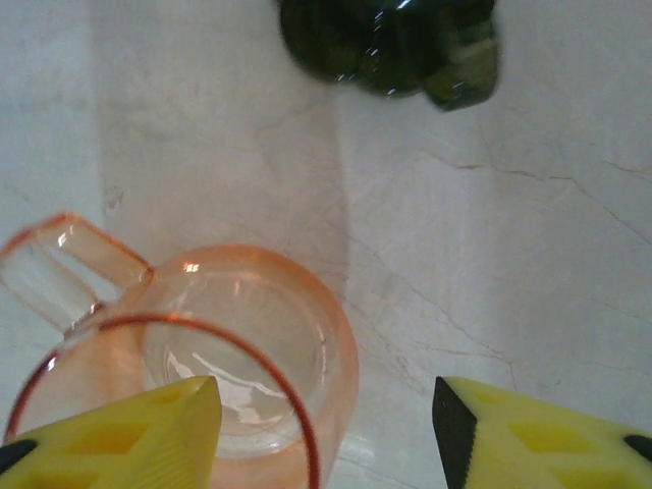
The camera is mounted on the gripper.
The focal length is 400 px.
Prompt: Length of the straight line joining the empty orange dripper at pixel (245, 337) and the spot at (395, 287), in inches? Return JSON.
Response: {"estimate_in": 2.8}

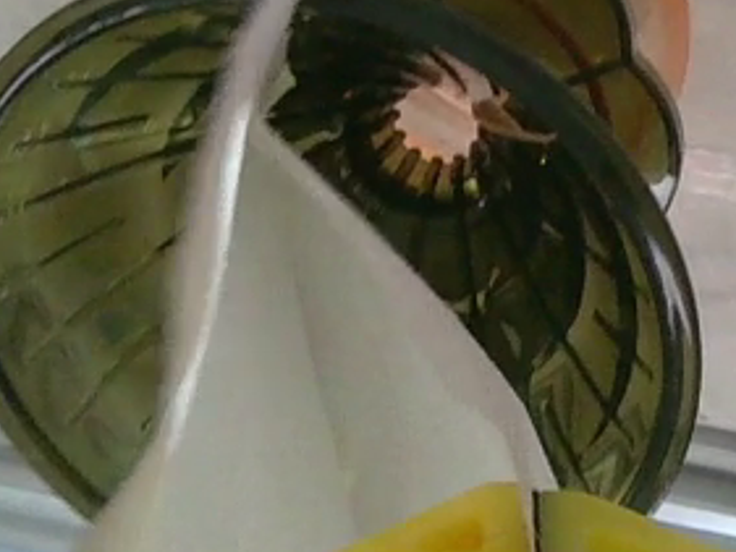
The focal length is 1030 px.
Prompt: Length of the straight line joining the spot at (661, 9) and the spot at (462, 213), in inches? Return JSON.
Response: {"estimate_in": 4.0}

